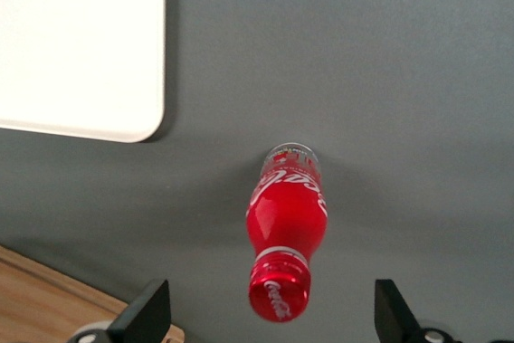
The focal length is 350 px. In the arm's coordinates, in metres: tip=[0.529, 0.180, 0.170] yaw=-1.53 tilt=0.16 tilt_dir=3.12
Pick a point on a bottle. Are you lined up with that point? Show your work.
Bottle: at (287, 215)
Spot straight below the gripper: (268, 286)
Gap right in the picture ~ 0.008 m
Gap up in the picture ~ 0.015 m
Picture right, in the arm's axes = (cos(yaw), sin(yaw)) = (cos(-1.53), sin(-1.53)) = (0.041, -0.999)
Picture up, in the arm's axes = (-sin(yaw), cos(yaw)) = (0.999, 0.041)
Move = gap right * picture right + gap up * picture up = 0.008 * (0.041, -0.999) + 0.015 * (0.999, 0.041) = (0.015, -0.007) m
Goal = tip + move = (0.529, 0.180) + (0.015, -0.007) = (0.544, 0.173) m
Distance to move = sqrt(0.015**2 + (-0.007)**2) = 0.017 m
Lined up (within 0.02 m)? 0.017 < 0.02, so yes
